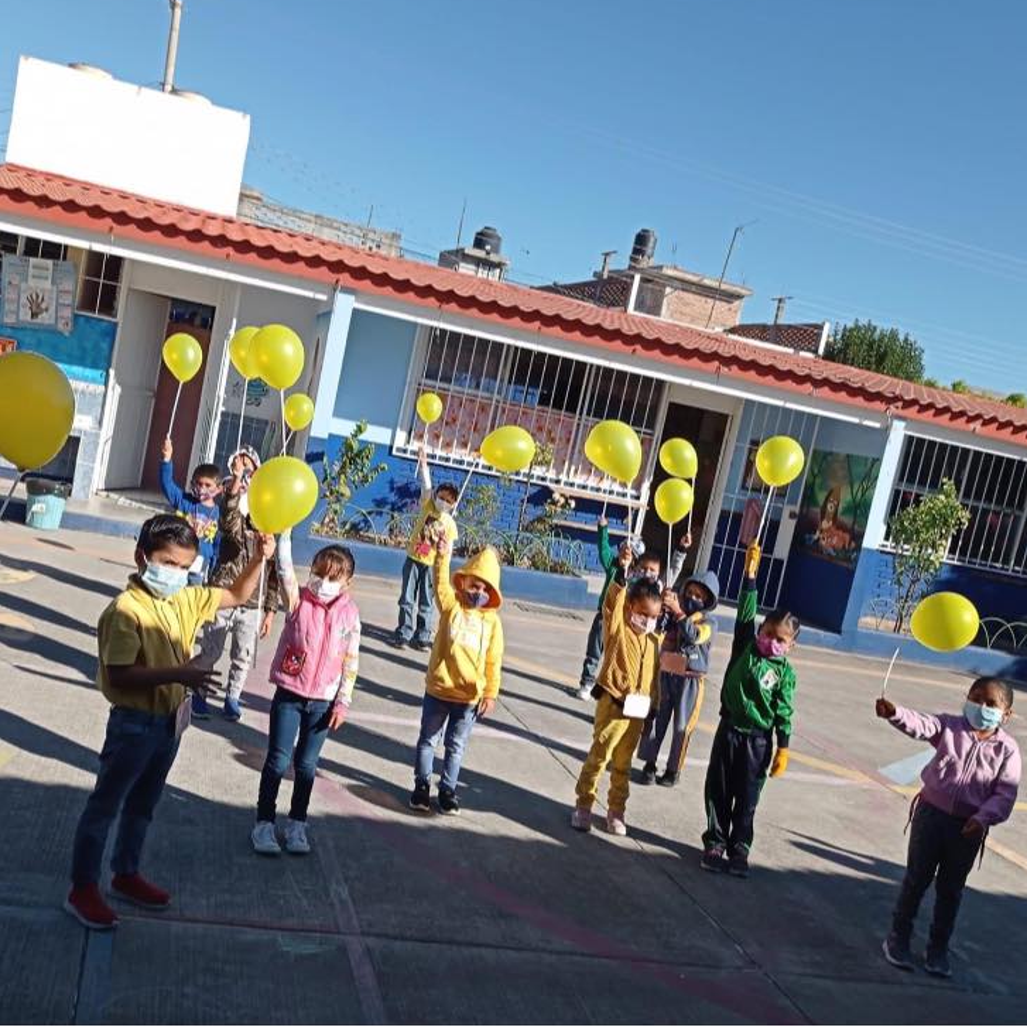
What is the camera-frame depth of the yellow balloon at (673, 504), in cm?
806.2
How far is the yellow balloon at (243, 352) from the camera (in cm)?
755.9
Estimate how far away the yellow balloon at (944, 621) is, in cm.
530.7
